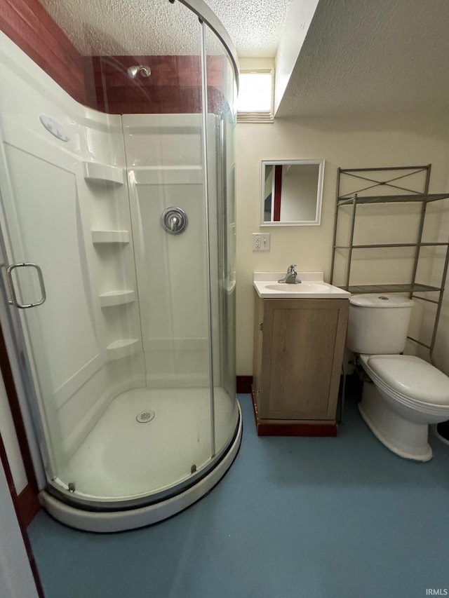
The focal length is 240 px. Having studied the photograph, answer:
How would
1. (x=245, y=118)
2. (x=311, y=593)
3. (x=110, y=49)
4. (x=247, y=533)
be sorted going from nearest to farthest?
(x=311, y=593)
(x=247, y=533)
(x=110, y=49)
(x=245, y=118)

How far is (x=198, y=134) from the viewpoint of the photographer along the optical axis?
1279 mm

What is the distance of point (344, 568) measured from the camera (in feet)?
2.81

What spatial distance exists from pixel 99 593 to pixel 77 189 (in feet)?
5.38

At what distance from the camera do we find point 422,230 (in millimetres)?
1573

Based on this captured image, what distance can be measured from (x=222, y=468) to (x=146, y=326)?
0.93 meters

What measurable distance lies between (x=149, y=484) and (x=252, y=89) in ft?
7.13

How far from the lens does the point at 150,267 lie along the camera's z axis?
4.99 ft

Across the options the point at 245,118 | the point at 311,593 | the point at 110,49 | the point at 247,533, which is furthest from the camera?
the point at 245,118

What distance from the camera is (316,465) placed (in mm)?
1250

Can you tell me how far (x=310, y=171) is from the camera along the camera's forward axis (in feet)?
5.07

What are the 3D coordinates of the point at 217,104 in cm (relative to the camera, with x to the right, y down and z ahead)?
(-4, -98, 120)

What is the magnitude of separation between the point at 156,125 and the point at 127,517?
6.23 feet

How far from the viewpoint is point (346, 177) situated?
5.04 feet

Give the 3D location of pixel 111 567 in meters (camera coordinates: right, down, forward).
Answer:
(-0.40, 0.96, 0.85)

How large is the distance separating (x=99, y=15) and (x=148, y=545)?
223 cm

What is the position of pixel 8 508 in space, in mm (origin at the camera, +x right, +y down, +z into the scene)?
(-389, 378, 429)

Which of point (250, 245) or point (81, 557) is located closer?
point (81, 557)

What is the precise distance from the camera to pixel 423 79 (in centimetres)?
115

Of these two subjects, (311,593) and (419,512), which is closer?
(311,593)

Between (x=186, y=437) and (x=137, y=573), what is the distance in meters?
0.49

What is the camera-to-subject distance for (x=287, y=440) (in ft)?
4.60
